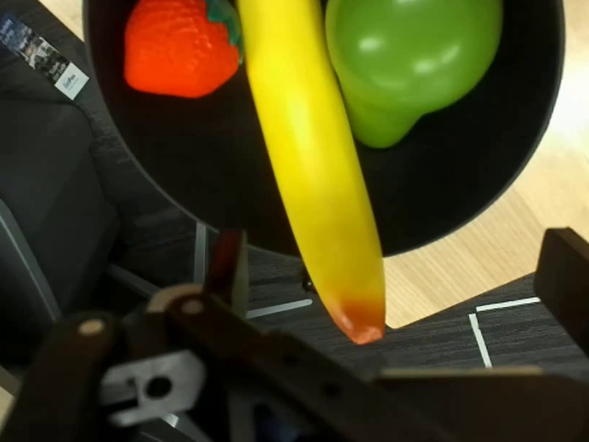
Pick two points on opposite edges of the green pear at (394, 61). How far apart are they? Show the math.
Real span: about 5.9 cm
Edge pixels: (331, 61), (492, 61)
Apparent span = 492 - 331 = 161 px
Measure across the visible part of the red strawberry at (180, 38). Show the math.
Real span: about 4.3 cm
Edge pixels: (124, 37), (240, 40)
Apparent span = sqrt((240 - 124)^2 + (40 - 37)^2) = 116 px
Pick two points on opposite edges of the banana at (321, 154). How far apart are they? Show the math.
Real span: about 3.7 cm
Edge pixels: (271, 166), (355, 146)
Apparent span = sqrt((355 - 271)^2 + (166 - 146)^2) = 86 px
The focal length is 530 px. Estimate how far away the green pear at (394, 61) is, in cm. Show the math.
Depth = focal length * real span / apparent span = 530 * 5.9 / 161 = 19.4 cm
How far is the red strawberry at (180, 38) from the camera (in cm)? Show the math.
Depth = focal length * real span / apparent span = 530 * 4.3 / 116 = 19.6 cm
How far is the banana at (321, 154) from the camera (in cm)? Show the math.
Depth = focal length * real span / apparent span = 530 * 3.7 / 86 = 22.8 cm
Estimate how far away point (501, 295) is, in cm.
159.7
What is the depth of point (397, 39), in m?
0.18
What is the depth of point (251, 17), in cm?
20.9
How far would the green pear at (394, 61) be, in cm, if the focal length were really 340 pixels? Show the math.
Depth = focal length * real span / apparent span = 340 * 5.9 / 161 = 12.5 cm
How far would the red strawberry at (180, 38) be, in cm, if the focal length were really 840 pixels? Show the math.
Depth = focal length * real span / apparent span = 840 * 4.3 / 116 = 31.1 cm
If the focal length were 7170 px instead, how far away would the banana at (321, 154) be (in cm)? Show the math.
Depth = focal length * real span / apparent span = 7170 * 3.7 / 86 = 308.5 cm
